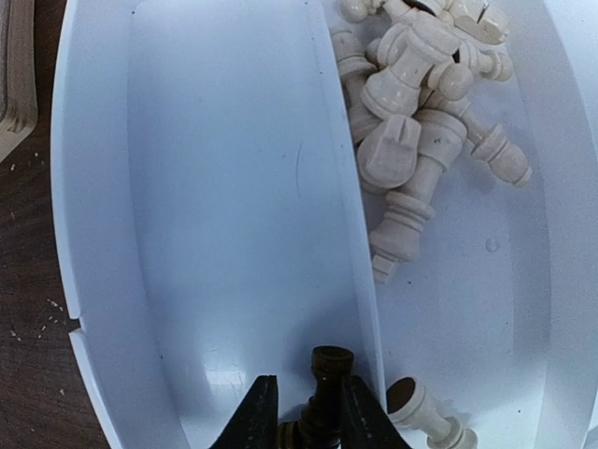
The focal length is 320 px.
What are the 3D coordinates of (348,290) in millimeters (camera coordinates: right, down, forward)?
(15, 23, 103)

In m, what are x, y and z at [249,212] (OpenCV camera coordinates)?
(-0.018, -0.003, 0.105)

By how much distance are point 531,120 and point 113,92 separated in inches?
6.28

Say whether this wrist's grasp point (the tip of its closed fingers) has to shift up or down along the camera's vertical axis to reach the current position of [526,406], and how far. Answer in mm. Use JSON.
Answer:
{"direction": "down", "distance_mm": 26}

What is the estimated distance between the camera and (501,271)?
0.100 metres

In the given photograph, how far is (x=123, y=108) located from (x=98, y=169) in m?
0.033

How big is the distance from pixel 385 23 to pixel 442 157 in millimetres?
56

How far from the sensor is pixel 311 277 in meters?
0.104

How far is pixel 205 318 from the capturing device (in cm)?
10.6

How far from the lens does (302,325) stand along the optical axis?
0.104m

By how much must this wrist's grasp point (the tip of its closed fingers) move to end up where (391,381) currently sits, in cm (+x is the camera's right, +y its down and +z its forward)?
(3.0, 0.3, 1.0)

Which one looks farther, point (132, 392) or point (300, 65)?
point (300, 65)

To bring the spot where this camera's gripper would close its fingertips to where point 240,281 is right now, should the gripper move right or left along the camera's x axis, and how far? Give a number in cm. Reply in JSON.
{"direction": "left", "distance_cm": 2.3}

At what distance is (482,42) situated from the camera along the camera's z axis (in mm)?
96

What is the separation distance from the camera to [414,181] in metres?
0.088

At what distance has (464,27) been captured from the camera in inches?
3.66

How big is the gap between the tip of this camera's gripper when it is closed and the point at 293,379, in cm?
1.3

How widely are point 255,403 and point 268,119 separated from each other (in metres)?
0.089

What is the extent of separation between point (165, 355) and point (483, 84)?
16.0cm

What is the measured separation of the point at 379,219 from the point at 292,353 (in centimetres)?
5.4

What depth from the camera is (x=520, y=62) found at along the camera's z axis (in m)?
0.092

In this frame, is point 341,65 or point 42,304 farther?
point 42,304

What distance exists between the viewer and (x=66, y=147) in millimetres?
72

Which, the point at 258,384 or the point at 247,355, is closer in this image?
the point at 258,384

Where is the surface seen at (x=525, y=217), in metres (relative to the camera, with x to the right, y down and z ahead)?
(0.083, -0.002, 0.099)
